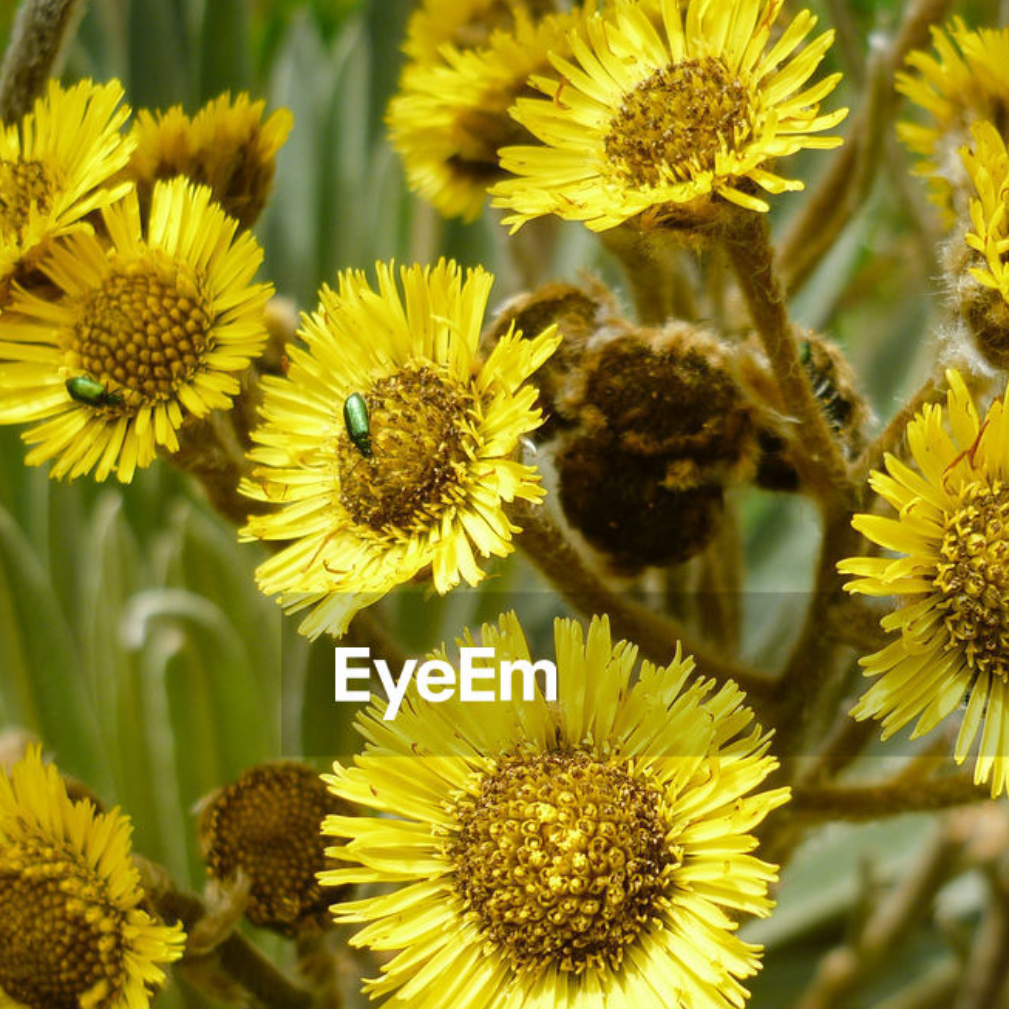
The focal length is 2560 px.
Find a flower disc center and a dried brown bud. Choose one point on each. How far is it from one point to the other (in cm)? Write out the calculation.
Flower disc center: at (563, 859), depth ≈ 19.1 cm
Dried brown bud: at (272, 842), depth ≈ 20.4 cm
Offset in the image plane ≈ 2.3 cm
Depth offset = 20.4 − 19.1 = 1.3 cm
Total distance = √(offset in the image plane² + depth offset²) = √(2.3² + 1.3²) = 2.6 cm
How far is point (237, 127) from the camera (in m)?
0.211
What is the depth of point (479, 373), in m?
0.194
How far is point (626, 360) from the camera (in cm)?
19.6
